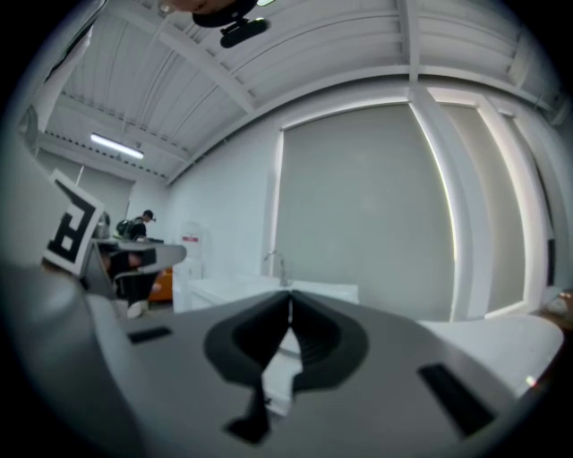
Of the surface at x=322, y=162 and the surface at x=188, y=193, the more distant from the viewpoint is the surface at x=188, y=193.
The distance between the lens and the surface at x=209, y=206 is 5.5 feet.
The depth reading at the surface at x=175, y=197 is 8.8 feet.
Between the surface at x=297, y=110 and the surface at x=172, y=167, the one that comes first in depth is the surface at x=297, y=110.
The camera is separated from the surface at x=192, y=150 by 7.3 feet.
